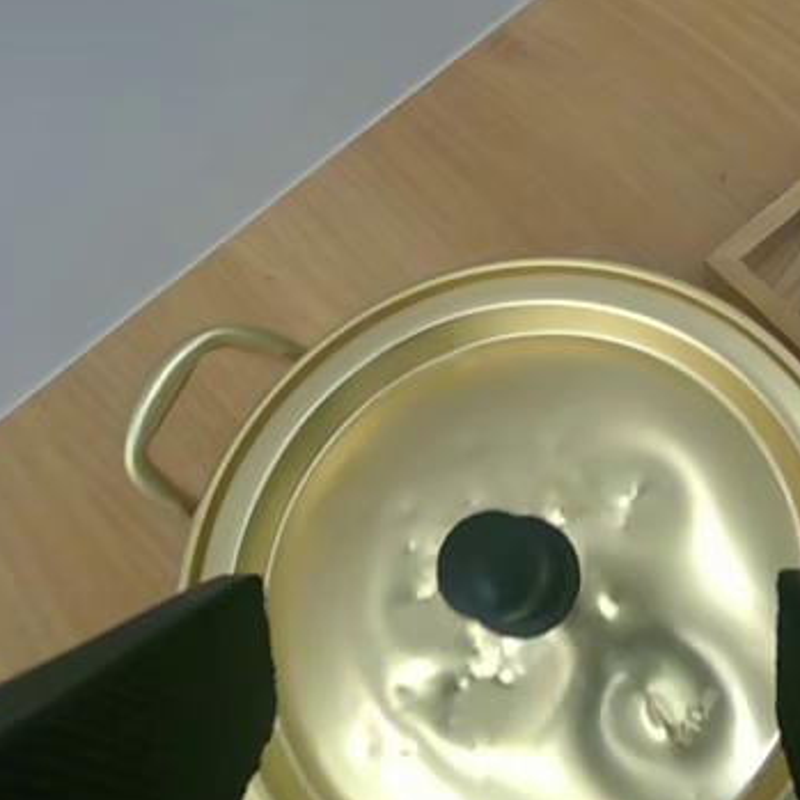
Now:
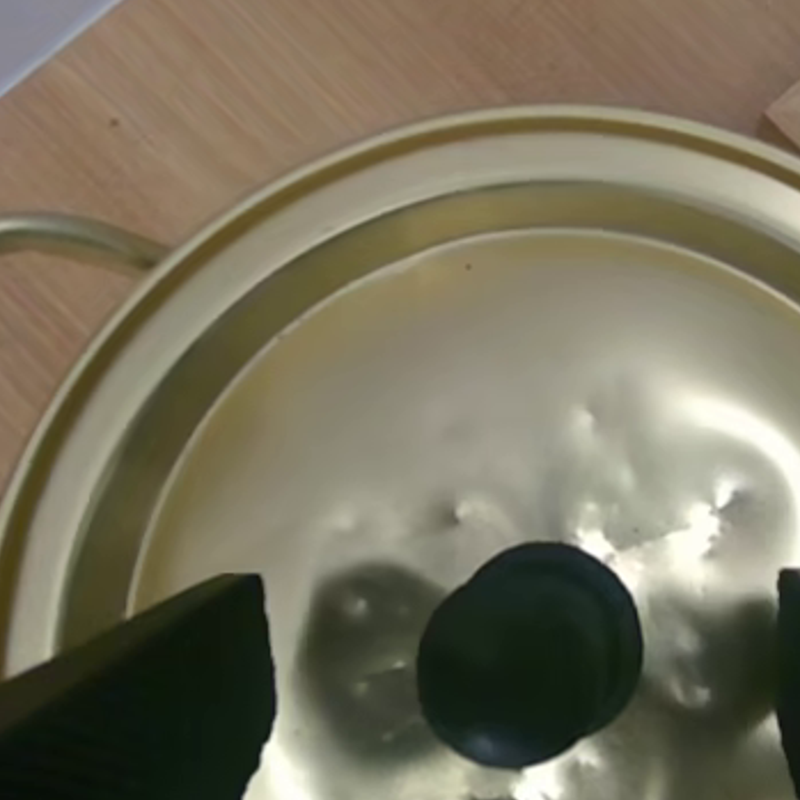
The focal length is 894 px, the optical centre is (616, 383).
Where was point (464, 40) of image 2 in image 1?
[508, 217]
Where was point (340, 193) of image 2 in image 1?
[412, 312]
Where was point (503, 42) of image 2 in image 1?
[535, 217]
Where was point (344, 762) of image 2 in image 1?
[397, 654]
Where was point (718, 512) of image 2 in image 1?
[633, 501]
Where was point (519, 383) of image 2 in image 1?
[515, 425]
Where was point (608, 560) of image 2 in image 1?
[561, 527]
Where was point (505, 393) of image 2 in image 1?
[506, 430]
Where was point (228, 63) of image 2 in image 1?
[347, 236]
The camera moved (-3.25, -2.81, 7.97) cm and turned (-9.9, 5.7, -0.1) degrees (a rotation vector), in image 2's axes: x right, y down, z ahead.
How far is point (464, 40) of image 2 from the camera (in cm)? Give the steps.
Match in image 1: (508, 217)
Lens distortion: small
With the camera's turn undone = (508, 217) rotated by (9.9, -5.7, 0.1) degrees = (409, 45)
Shift in x = 409 - 464 = -55 px
Pixels from centre = 409 - 616 = -207 px
Depth = (focal length × move right - pixels from centre × move ahead) / shift = (894 × (-3.25) - (-207) × 7.97) / (-55) = (-2905.5 - (-1649.79)) / (-55) = -1255.71 / (-55) = 22.8 cm
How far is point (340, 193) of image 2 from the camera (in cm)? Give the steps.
Match in image 1: (412, 312)
Lens distortion: small
With the camera's turn undone = (412, 312) rotated by (9.9, -5.7, 0.1) degrees = (308, 148)
Shift in y = 148 - 193 = -45 px
Pixels from centre = 148 - 383 = -235 px
Depth = (focal length × move down - pixels from centre × move ahead) / shift = (894 × (-2.81) - (-235) × 7.97) / (-45) = (-2512.14 - (-1872.95)) / (-45) = -639.19 / (-45) = 14.2 cm
